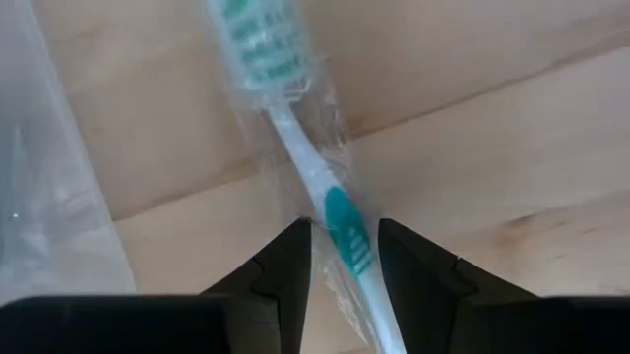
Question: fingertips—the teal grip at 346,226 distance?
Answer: 6 mm

